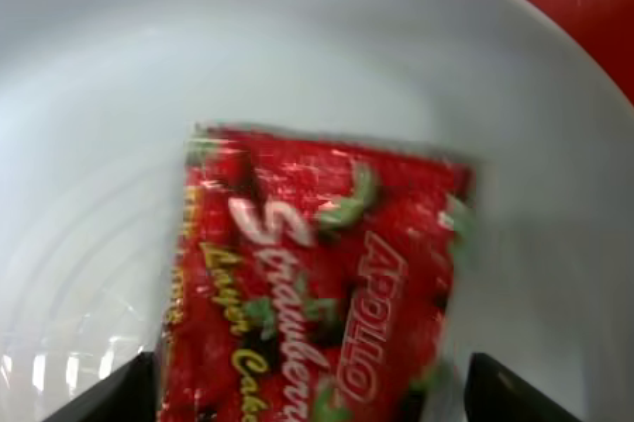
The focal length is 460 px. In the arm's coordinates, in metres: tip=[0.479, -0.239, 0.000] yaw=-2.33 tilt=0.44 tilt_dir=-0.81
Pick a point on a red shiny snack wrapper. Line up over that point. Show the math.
Red shiny snack wrapper: pixel (319, 298)
Where the gripper would land: (315, 376)
Gap right in the picture ≈ 0.001 m
Gap up in the picture ≈ 0.016 m
Picture right, in the arm's axes = (cos(yaw), sin(yaw)) = (cos(-2.33), sin(-2.33)) = (-0.688, -0.725)
Picture up, in the arm's axes = (-sin(yaw), cos(yaw)) = (0.725, -0.688)
Move = gap right × picture right + gap up × picture up = 0.001 × (-0.688, -0.725) + 0.016 × (0.725, -0.688) = (0.011, -0.012) m
New position = tip + move = (0.479, -0.239) + (0.011, -0.012) = (0.490, -0.251) m
Distance to move = √(0.011² + (-0.012)²) = 0.016 m
Lined up before moving (within 0.02 m)? 0.016 < 0.02, so yes
